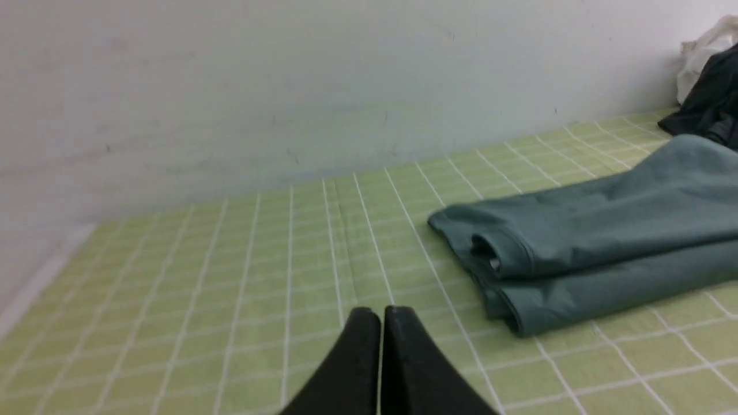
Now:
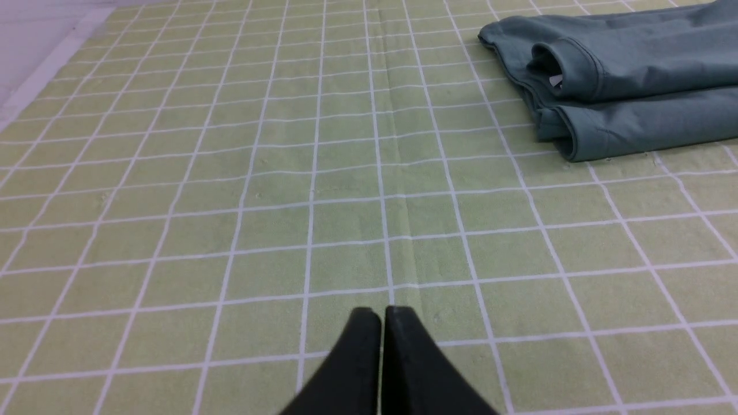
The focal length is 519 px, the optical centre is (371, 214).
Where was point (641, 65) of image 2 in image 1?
[566, 246]
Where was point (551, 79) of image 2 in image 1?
[491, 262]
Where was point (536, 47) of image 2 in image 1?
[474, 236]
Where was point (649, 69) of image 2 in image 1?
[573, 250]
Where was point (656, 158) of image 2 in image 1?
[595, 326]
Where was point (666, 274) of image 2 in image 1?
out of view
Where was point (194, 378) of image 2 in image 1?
out of view
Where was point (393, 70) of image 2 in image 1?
[355, 260]
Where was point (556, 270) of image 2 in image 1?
out of view
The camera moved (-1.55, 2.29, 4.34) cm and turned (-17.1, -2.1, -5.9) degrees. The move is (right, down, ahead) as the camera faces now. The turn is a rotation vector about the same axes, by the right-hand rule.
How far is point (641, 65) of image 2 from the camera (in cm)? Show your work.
Match in image 1: (566, 246)
Lens distortion: small
With the camera's turn undone = (566, 246) rotated by (17.1, 2.1, 5.9) degrees = (596, 110)
Disparity in x = 596 - 641 = -45 px
Pixels from centre = 596 - 371 = 225 px
Depth = (focal length * move right - pixels from centre * move ahead) / disparity = (519 * (-1.55) - 225 * 4.34) / (-45) = (-804.45 - 976.5) / (-45) = -1780.95 / (-45) = 39.6 cm
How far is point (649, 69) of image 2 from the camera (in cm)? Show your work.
Match in image 1: (573, 250)
Lens distortion: small
With the camera's turn undone = (573, 250) rotated by (17.1, 2.1, 5.9) degrees = (602, 115)
Disparity in x = 602 - 649 = -47 px
Pixels from centre = 602 - 371 = 231 px
Depth = (focal length * move right - pixels from centre * move ahead) / disparity = (519 * (-1.55) - 231 * 4.34) / (-47) = (-804.45 - 1002.54) / (-47) = -1806.99 / (-47) = 38.4 cm
